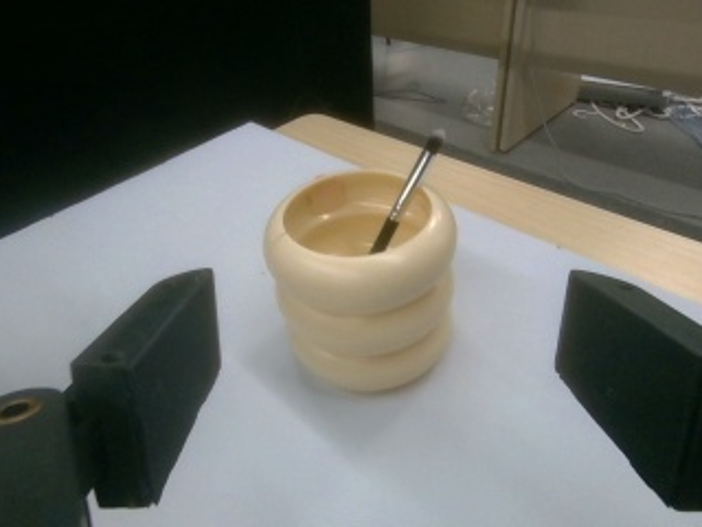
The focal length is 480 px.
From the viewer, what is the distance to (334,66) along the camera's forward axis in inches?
51.97

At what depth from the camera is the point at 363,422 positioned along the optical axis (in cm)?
26.7

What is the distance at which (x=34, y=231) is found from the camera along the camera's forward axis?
44.6cm

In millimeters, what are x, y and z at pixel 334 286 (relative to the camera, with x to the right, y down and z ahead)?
(-8, 11, 221)

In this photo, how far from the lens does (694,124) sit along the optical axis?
1.906 meters

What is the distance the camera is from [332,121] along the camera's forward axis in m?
0.618

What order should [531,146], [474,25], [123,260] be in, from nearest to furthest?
[123,260] → [474,25] → [531,146]

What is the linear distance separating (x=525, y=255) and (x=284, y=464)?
22.9cm

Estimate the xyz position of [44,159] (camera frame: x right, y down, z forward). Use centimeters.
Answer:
(-57.7, -19.7, 88.2)

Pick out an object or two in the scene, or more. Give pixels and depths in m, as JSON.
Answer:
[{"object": "holder", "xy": [363, 282], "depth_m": 0.219}]

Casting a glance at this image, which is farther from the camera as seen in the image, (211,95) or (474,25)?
(474,25)

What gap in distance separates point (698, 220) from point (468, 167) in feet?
4.428

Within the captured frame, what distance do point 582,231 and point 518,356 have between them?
0.175 meters

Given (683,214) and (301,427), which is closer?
(301,427)

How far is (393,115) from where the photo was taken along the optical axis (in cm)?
223.7

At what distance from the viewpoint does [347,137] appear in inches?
22.79

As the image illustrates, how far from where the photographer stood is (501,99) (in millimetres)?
1730

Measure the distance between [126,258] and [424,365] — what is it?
27.4 cm
